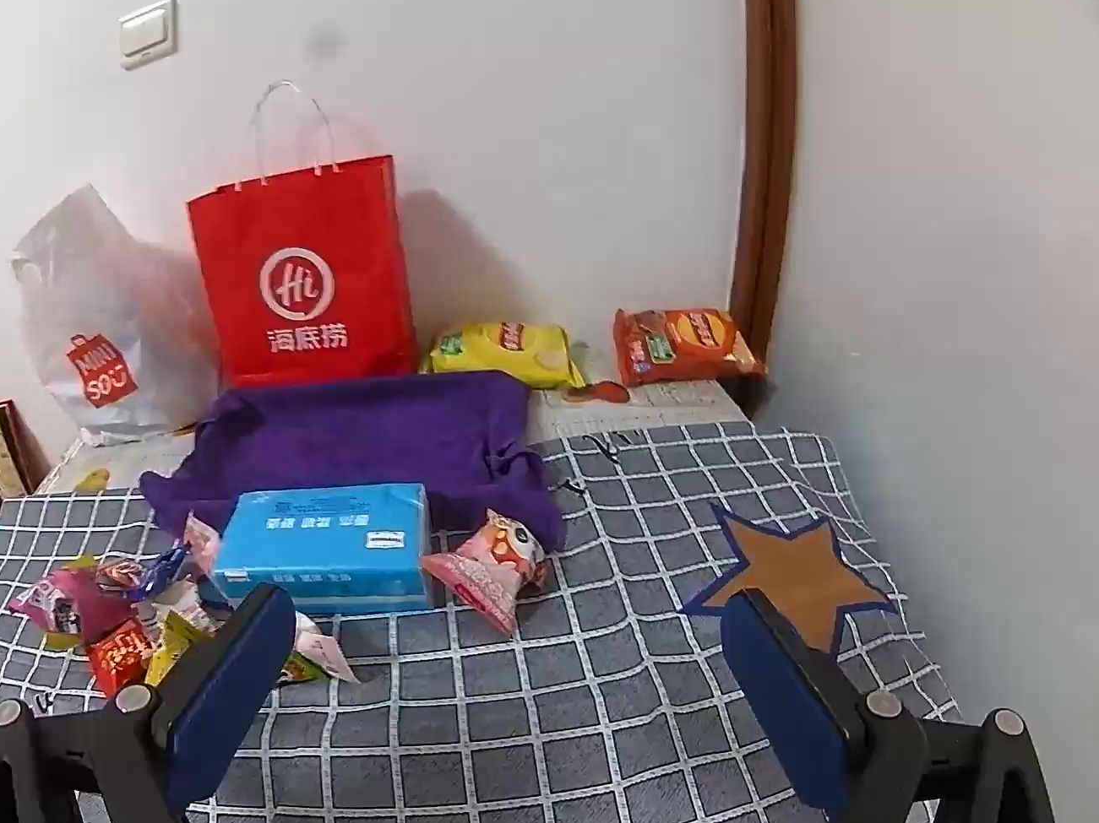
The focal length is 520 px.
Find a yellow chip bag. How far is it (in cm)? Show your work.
Position in the image: (533, 354)
Edge pixels: (433, 347), (571, 359)
Apparent span = √((571 − 433)² + (359 − 347)²) = 139 px
Physical span ≈ 16.4 cm
Depth = focal length × physical span / apparent span = 520 × 16.4 / 139 = 61.4 cm
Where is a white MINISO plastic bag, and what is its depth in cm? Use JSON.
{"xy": [120, 343], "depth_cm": 46.5}
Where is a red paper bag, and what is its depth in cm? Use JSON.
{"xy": [298, 256], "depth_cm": 49.2}
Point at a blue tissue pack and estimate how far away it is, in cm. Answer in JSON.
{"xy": [345, 549], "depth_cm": 33.8}
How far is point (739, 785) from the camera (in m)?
0.238
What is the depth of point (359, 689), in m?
0.310
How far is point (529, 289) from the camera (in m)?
0.672
